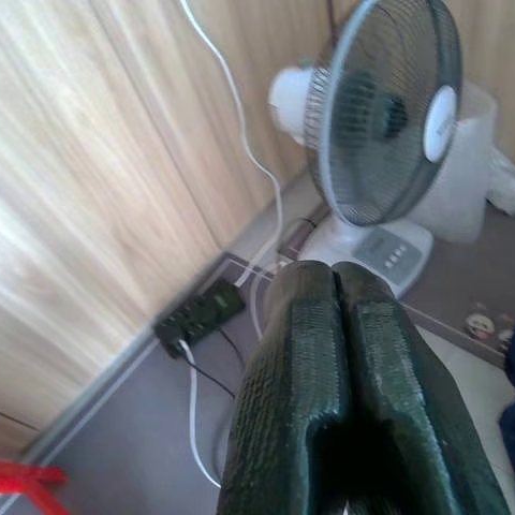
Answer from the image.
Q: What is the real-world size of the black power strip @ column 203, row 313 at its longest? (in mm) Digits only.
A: 198
